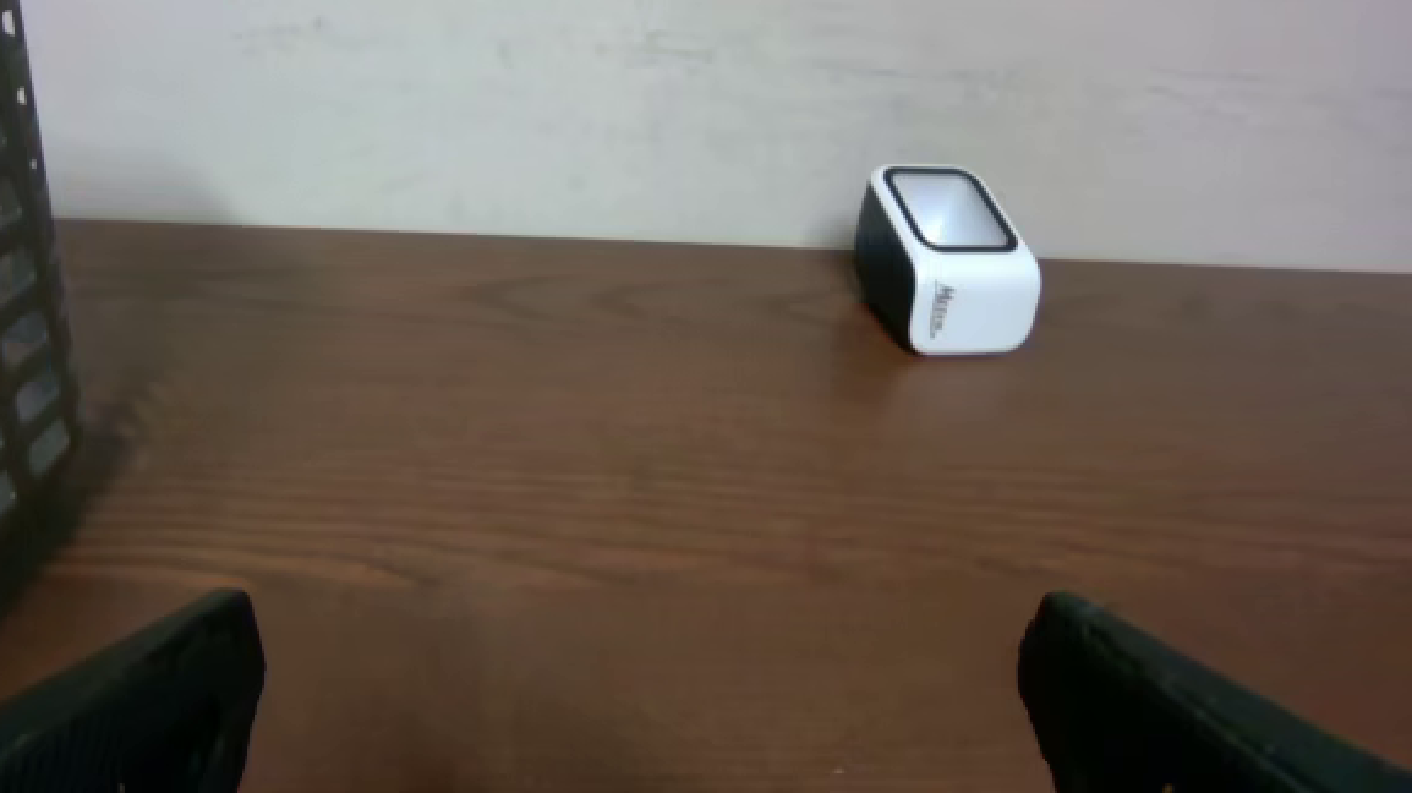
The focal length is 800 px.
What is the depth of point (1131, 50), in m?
0.576
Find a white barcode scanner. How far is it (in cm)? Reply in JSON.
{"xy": [945, 263], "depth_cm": 47.5}
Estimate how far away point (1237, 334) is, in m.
0.567
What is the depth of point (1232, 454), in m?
0.438
